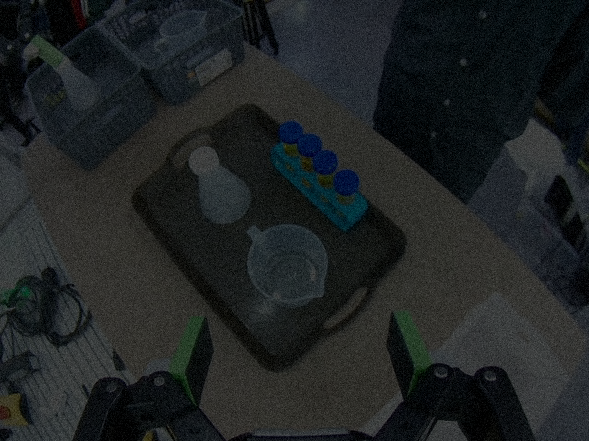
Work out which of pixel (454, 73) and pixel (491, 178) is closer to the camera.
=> Pixel (454, 73)
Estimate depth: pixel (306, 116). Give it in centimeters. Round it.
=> 61 cm
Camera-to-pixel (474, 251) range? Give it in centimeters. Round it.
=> 50 cm
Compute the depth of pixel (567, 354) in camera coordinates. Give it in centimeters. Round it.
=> 42 cm
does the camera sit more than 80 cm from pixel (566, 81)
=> No
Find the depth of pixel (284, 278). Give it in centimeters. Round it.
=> 50 cm
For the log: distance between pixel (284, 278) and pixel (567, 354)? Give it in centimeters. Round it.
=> 53 cm
